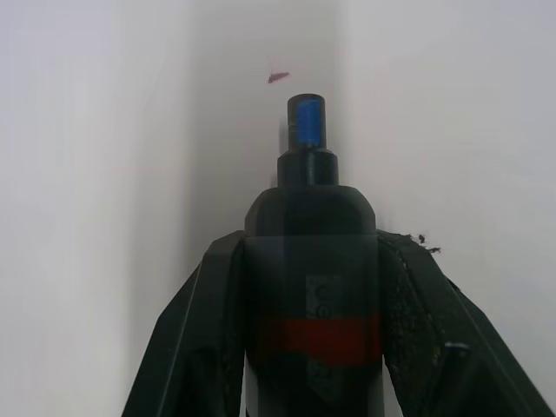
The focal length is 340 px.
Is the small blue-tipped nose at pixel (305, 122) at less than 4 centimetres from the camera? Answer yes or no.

no

